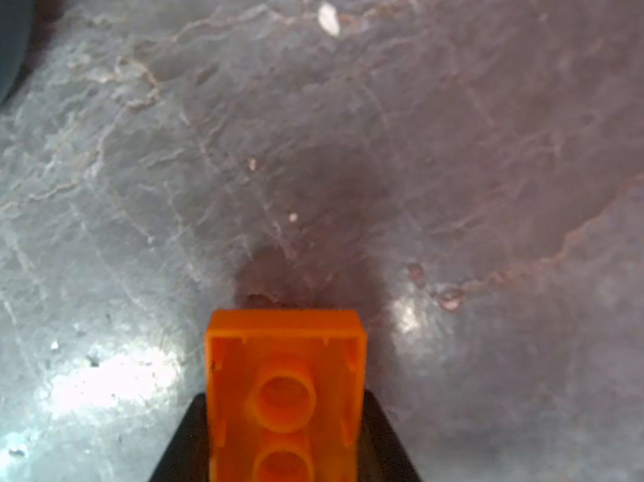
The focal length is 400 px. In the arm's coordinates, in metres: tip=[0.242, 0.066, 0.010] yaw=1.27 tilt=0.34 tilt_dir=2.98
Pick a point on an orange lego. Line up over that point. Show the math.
Orange lego: at (276, 369)
Going straight down, the gripper lands at: (277, 423)
Offset right in the picture ≈ 0.000 m
Offset up in the picture ≈ 0.021 m
Picture right, in the arm's axes = (cos(yaw), sin(yaw)) = (cos(1.27), sin(1.27)) = (0.296, 0.955)
Picture up, in the arm's axes = (-sin(yaw), cos(yaw)) = (-0.955, 0.296)
Move = offset right × picture right + offset up × picture up = 0.000 × (0.296, 0.955) + 0.021 × (-0.955, 0.296) = (-0.020, 0.006) m
New position = tip + move = (0.242, 0.066) + (-0.020, 0.006) = (0.222, 0.072) m
Distance to move = √((-0.020)² + 0.006²) = 0.021 m
Lined up to begin with (within 0.02 m)? 0.021 ≥ 0.02, so no
